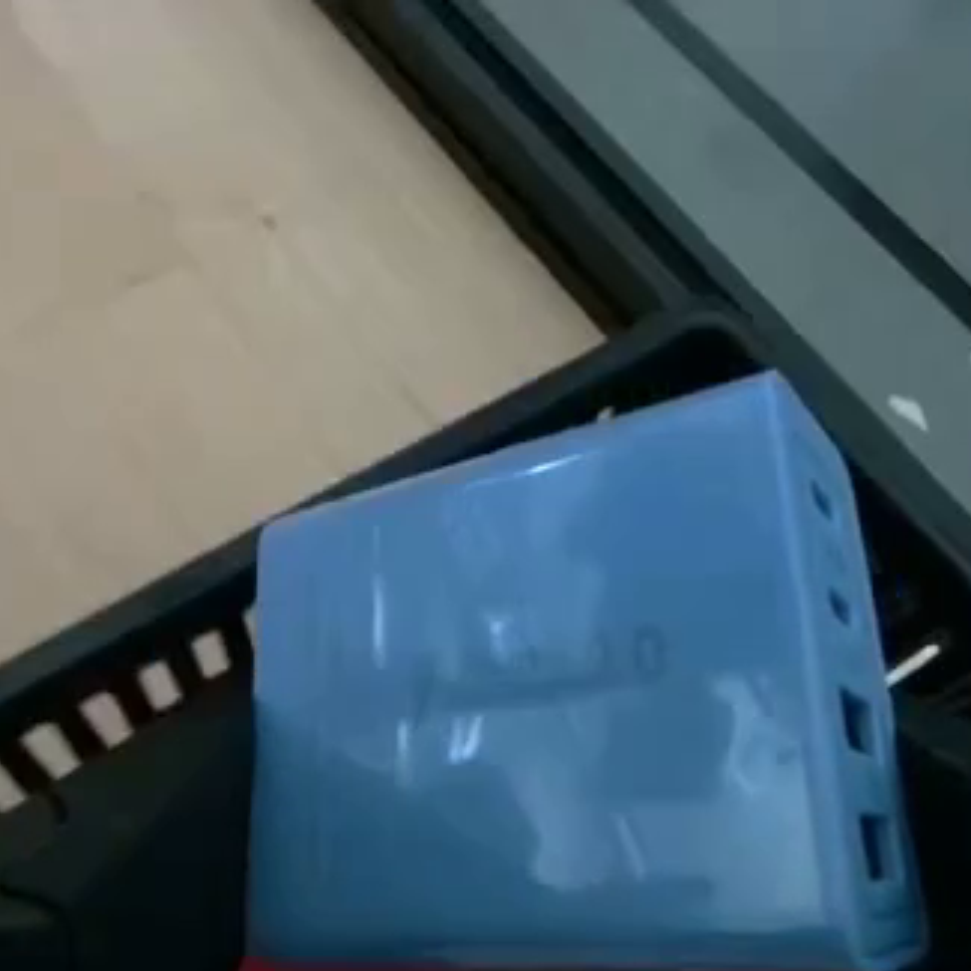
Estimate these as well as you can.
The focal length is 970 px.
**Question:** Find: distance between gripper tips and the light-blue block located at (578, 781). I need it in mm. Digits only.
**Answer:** 32

